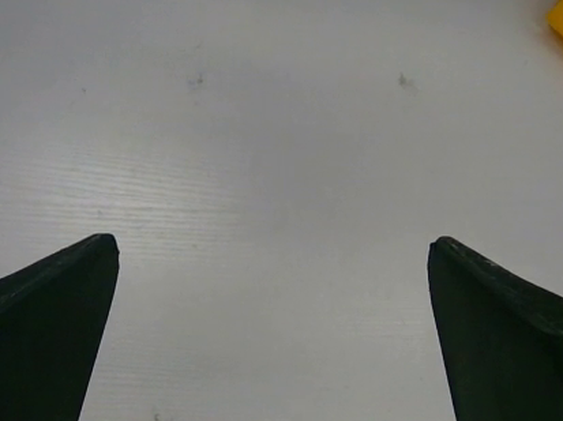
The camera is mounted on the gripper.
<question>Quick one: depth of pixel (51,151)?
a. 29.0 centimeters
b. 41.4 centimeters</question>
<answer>b. 41.4 centimeters</answer>
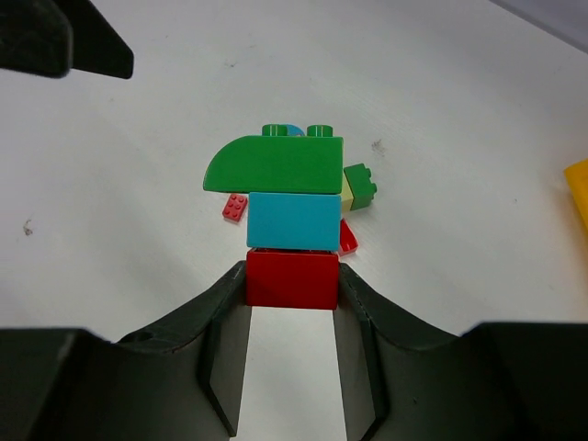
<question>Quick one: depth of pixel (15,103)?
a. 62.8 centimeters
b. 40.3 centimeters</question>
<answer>b. 40.3 centimeters</answer>
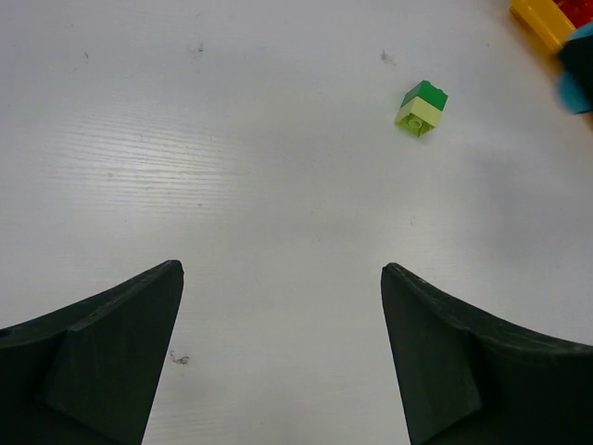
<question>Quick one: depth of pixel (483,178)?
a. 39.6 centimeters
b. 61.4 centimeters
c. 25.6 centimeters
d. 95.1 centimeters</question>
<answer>a. 39.6 centimeters</answer>
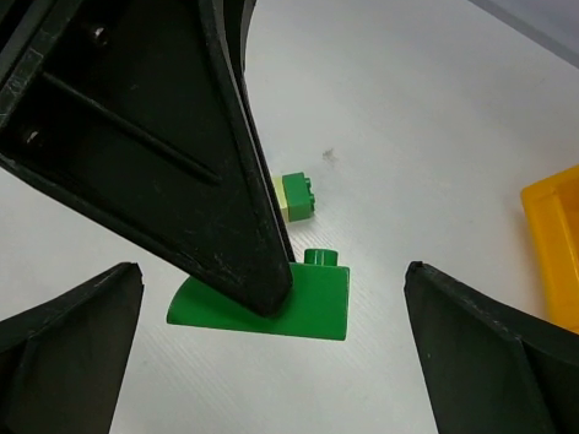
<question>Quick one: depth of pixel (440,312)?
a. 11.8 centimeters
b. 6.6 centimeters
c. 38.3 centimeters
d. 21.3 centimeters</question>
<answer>a. 11.8 centimeters</answer>
